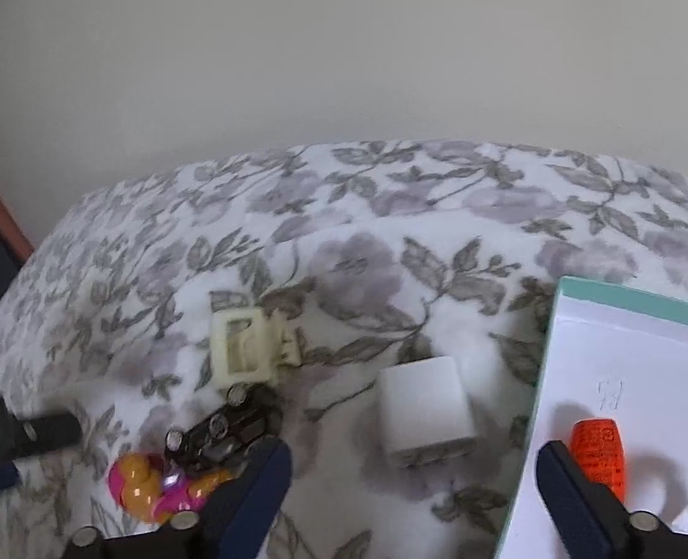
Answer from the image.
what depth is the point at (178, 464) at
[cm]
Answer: 17.3cm
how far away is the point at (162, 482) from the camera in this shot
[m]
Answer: 0.169m
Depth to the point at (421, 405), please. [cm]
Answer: 15.9cm
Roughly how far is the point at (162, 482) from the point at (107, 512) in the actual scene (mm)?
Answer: 82mm
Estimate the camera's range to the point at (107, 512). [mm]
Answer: 188mm
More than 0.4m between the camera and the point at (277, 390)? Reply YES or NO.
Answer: NO
